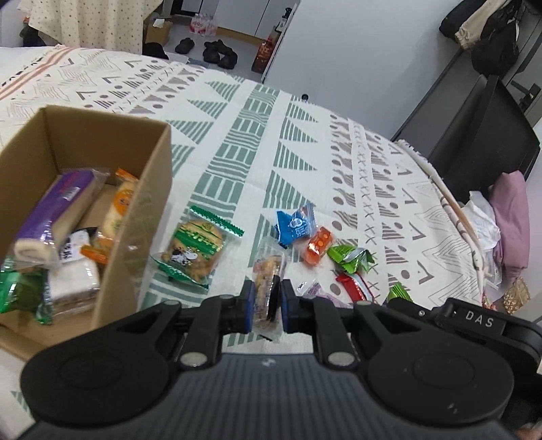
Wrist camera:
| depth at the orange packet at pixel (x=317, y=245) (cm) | 27.2 |
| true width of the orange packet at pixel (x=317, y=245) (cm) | 2.4 |
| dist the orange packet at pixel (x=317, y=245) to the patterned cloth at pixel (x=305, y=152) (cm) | 19.8 |
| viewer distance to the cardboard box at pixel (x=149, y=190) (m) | 0.167 |
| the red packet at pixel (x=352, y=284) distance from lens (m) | 0.275 |
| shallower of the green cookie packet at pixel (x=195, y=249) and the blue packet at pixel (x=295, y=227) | green cookie packet |
